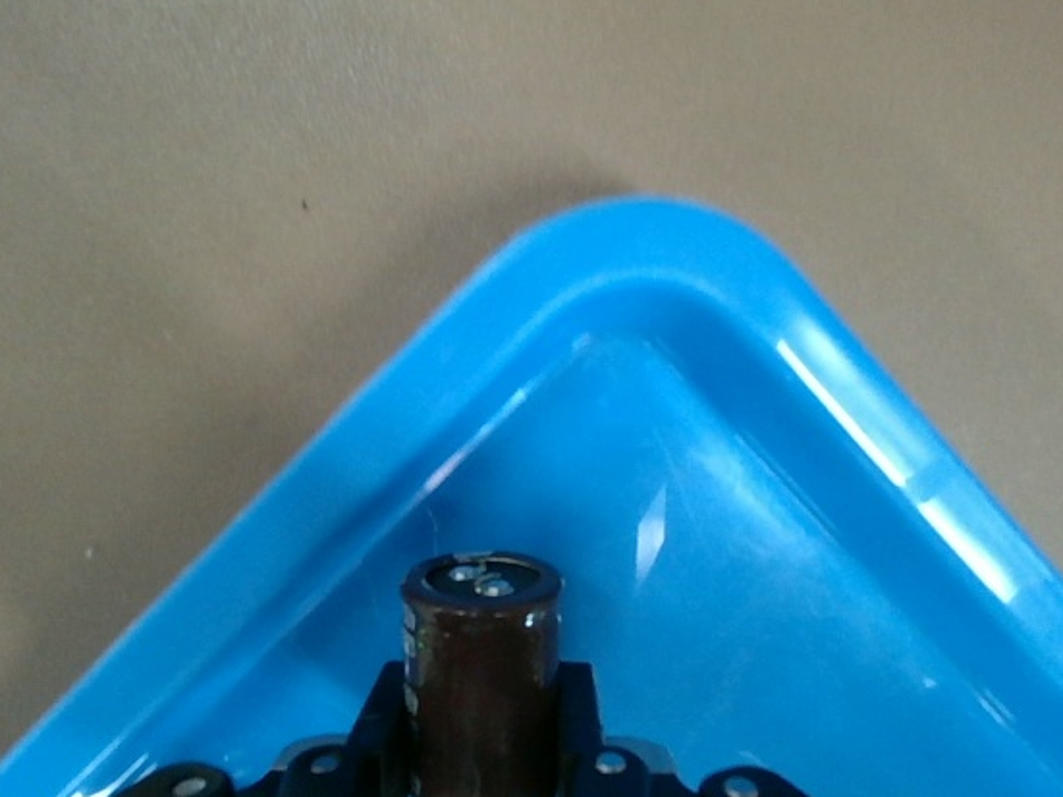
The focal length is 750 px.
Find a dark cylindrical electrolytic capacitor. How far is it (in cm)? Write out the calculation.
Location: (485, 674)
Edge pixels: (411, 728), (556, 728)
Apparent size = 556 - 411 = 145 px
Real size ~ 2.7 cm
Depth = focal length * real size / apparent size = 750 * 2.7 / 145 = 14.0 cm
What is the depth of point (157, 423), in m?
0.156
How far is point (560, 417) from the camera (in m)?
0.155
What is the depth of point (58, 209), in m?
0.146
